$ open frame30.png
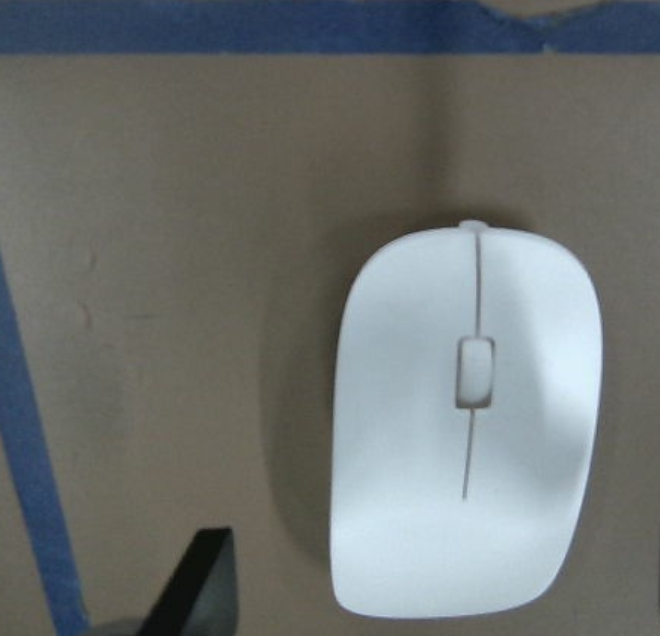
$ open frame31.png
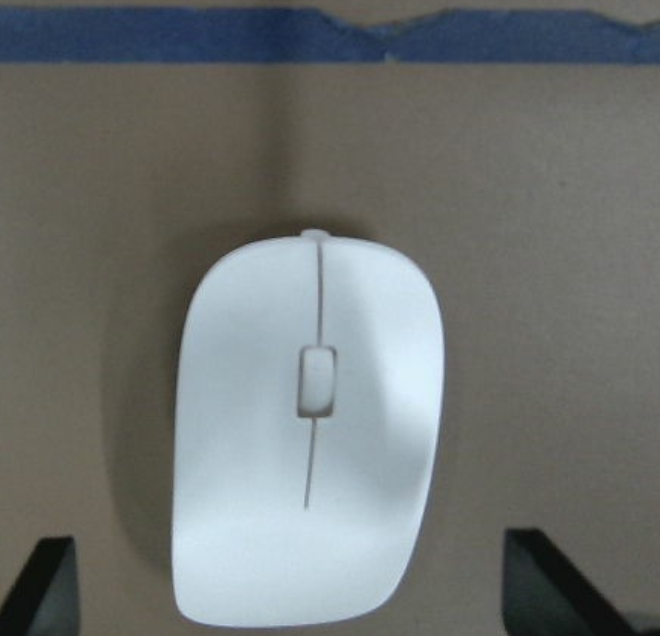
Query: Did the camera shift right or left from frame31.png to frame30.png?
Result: left
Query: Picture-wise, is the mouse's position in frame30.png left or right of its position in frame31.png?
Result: right
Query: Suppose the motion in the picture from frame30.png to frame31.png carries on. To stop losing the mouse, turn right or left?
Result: left
